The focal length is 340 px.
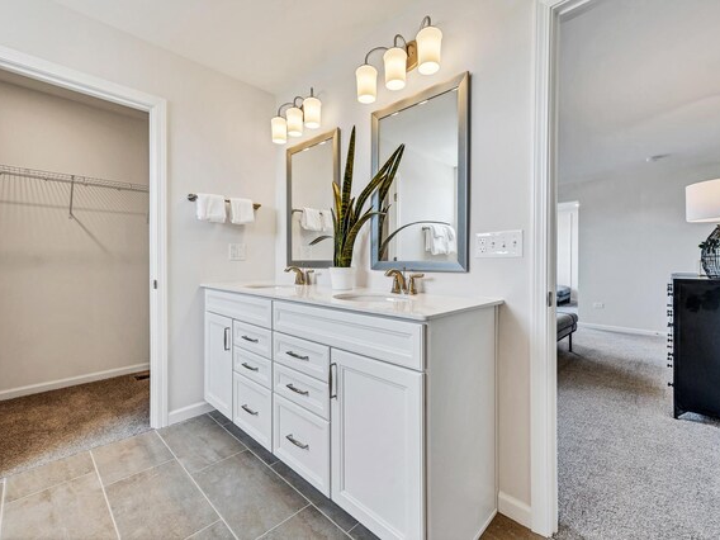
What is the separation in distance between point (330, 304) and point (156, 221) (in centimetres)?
148

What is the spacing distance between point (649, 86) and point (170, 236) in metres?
3.65

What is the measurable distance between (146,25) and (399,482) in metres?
2.63

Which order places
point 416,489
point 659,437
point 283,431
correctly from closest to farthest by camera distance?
point 416,489, point 283,431, point 659,437

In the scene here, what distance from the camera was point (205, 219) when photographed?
2.29 metres

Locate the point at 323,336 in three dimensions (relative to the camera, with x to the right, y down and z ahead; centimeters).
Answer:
(-14, 27, 137)

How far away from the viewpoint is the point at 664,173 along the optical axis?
4.53m

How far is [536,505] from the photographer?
127cm

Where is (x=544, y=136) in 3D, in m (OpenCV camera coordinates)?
(0.71, -0.51, 1.26)

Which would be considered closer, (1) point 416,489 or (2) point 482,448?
(1) point 416,489

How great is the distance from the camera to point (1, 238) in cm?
253

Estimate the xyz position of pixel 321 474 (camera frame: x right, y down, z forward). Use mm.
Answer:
(-153, 832, 1370)

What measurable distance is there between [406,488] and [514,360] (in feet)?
2.12

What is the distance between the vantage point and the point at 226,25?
1939mm

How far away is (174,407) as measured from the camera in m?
2.21

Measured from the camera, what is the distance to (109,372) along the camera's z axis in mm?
2998

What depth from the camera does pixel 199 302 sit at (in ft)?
7.68

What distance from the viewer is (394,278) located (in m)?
1.73

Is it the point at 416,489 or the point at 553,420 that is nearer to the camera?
the point at 416,489

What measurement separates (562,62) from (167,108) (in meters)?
2.64

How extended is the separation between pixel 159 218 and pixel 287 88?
52.5 inches

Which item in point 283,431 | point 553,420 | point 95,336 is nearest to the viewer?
point 553,420

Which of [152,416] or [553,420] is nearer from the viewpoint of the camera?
[553,420]
